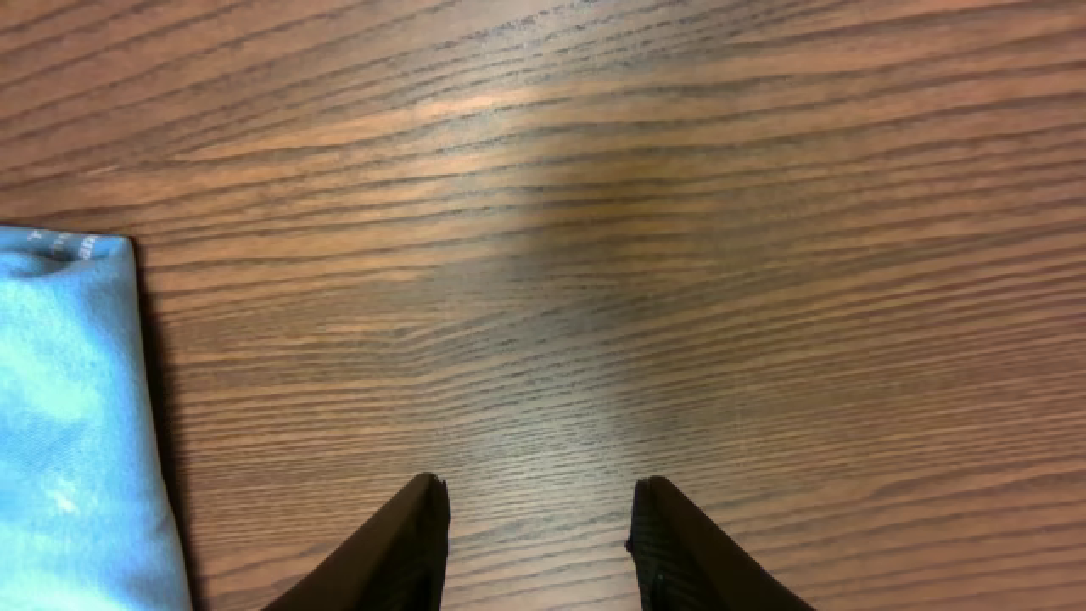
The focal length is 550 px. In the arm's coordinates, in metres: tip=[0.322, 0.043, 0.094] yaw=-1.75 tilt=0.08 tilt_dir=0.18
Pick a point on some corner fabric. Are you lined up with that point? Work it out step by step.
Corner fabric: at (89, 528)
Going straight down, the gripper lands at: (548, 301)
Gap right in the image ≈ -0.184 m
Gap up in the image ≈ -0.097 m
Image right, in the arm's axes = (cos(yaw), sin(yaw)) = (cos(-1.75), sin(-1.75)) = (-0.178, -0.984)
Image up, in the arm's axes = (-sin(yaw), cos(yaw)) = (0.984, -0.178)
Move = gap right × image right + gap up × image up = -0.184 × (-0.178, -0.984) + (-0.097) × (0.984, -0.178) = (-0.063, 0.198) m
New position = tip + move = (0.322, 0.043) + (-0.063, 0.198) = (0.259, 0.241) m
Length of the move = √((-0.063)² + 0.198²) = 0.208 m
Lined up (within 0.02 m)? 0.208 ≥ 0.02, so no
